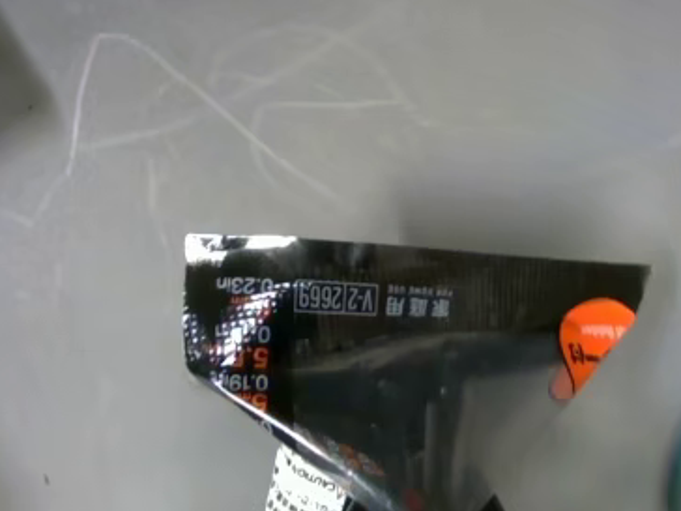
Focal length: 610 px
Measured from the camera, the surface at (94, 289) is 12.6 cm away.
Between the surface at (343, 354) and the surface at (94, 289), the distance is 5.1 cm.
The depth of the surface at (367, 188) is 11.6 cm.
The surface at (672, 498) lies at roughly 12.0 cm from the camera.
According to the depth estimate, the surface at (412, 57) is 11.1 cm from the camera.
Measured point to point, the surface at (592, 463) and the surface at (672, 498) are 2.0 cm apart.
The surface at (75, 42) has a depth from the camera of 11.8 cm.
